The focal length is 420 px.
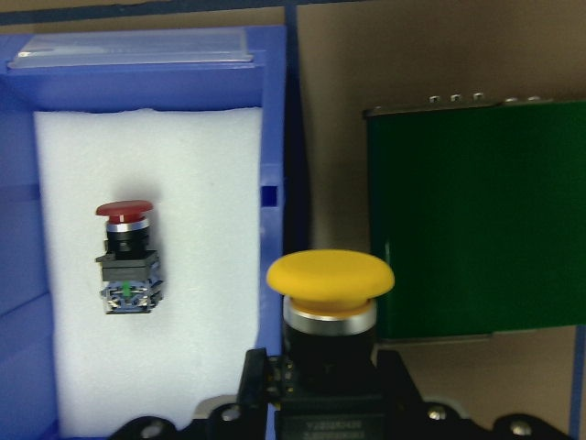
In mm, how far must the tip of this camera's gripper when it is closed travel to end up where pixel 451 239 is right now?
162

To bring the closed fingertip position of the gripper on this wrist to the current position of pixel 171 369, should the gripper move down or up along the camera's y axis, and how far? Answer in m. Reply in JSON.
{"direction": "down", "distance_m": 0.060}

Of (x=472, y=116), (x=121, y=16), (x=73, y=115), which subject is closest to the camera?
(x=472, y=116)

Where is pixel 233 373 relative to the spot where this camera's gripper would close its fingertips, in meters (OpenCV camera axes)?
(-0.062, 0.063, 0.177)

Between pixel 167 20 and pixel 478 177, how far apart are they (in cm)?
26.1

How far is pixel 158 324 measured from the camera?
0.333 metres

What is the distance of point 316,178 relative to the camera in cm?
34.8

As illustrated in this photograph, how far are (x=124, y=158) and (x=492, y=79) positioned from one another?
0.292 meters

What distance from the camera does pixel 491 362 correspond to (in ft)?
1.215

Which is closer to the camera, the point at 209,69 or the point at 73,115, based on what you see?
the point at 209,69

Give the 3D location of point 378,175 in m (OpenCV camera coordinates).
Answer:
(0.055, -0.030, 0.280)

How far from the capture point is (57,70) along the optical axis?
0.276 m

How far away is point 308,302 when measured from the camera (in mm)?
135

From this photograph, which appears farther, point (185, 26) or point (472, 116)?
point (185, 26)

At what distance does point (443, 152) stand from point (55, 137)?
27.8cm

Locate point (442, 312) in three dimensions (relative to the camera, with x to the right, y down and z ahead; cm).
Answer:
(10.1, 6.2, 29.0)

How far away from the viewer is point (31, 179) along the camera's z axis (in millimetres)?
310

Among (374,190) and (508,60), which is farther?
(508,60)

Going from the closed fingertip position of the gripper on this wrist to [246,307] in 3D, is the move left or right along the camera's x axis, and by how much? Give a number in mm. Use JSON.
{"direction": "left", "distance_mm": 50}

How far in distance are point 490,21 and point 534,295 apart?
211 millimetres

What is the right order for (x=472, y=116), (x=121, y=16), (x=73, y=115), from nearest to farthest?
(x=472, y=116)
(x=73, y=115)
(x=121, y=16)

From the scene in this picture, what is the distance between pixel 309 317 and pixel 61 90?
0.855 feet

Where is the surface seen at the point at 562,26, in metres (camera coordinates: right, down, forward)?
(0.210, -0.153, 0.331)

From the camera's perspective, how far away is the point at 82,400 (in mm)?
339

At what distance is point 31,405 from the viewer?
0.310 metres

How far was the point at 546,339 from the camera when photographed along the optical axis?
0.367m
